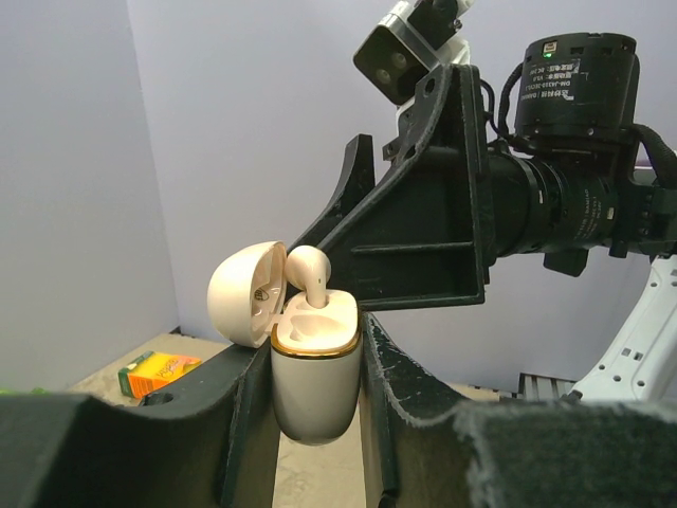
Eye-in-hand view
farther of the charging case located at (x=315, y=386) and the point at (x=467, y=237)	The point at (x=467, y=237)
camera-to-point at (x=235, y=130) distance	76.3 cm
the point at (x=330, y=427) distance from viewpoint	11.1 cm
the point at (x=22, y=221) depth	62.2 cm
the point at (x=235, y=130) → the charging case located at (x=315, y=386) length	73.5 cm
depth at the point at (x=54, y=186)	66.3 cm
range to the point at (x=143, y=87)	80.7 cm
